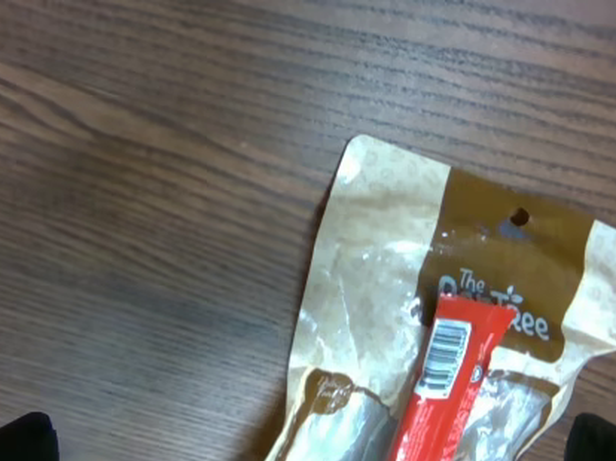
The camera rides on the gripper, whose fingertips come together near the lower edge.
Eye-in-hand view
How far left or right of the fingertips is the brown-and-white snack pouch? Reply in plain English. 5.2 cm to the right to line up with the brown-and-white snack pouch.
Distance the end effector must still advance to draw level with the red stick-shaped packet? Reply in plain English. About 9.1 cm, forward only.
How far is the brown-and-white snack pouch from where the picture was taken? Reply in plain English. Somewhere near 19.9 cm.
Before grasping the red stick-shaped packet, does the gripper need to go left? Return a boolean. False
